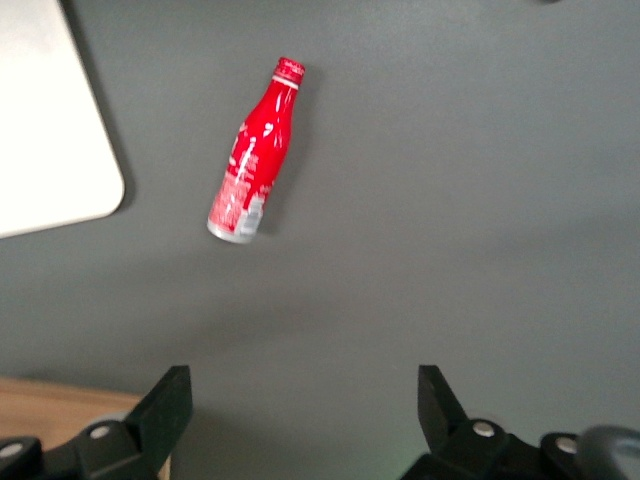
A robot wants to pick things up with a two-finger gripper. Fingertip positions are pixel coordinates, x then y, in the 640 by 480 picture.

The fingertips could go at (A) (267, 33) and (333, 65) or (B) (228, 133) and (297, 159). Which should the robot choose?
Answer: B

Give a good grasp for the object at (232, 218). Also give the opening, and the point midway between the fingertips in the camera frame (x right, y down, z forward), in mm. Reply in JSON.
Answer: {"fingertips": [[228, 138], [293, 165]], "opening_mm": 72, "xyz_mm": [-65, -92, 399]}

